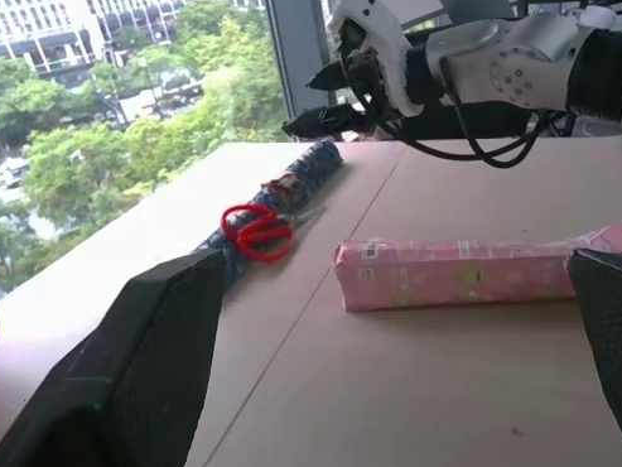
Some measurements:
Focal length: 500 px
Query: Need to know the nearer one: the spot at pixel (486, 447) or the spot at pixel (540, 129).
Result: spot at pixel (486, 447)
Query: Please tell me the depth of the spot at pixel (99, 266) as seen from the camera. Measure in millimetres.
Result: 669
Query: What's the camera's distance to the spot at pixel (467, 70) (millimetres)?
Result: 362
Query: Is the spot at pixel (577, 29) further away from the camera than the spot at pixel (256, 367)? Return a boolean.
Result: False
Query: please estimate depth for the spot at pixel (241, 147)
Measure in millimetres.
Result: 997
